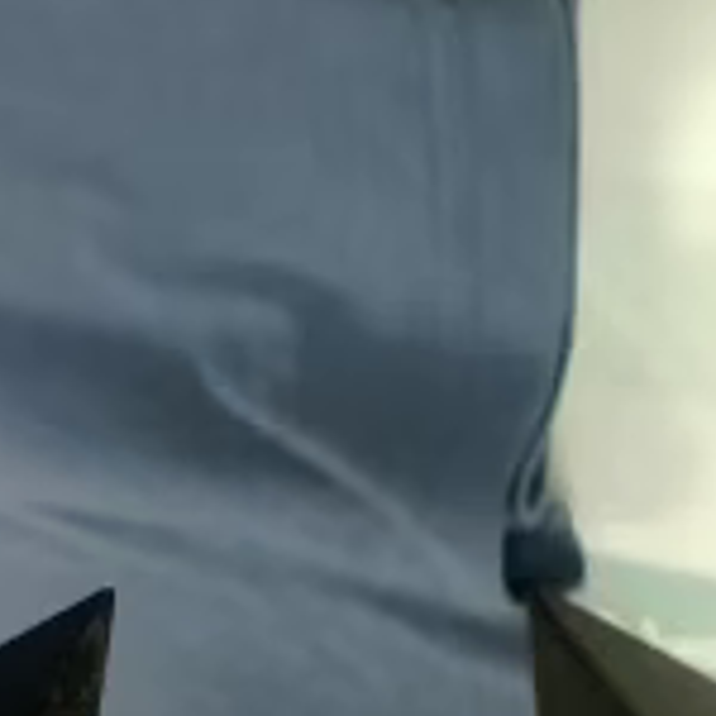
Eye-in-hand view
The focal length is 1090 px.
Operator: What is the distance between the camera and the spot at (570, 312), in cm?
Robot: 20.3
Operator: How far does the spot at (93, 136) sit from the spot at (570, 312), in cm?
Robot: 10.1
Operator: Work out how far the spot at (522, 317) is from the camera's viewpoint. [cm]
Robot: 20.7
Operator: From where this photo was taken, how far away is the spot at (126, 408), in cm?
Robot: 26.3
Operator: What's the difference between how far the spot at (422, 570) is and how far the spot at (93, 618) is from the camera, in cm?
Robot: 7.9
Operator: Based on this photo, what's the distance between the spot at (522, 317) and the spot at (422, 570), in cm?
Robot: 7.7
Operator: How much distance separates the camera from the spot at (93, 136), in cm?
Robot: 22.0
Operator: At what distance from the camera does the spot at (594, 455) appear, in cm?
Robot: 22.1
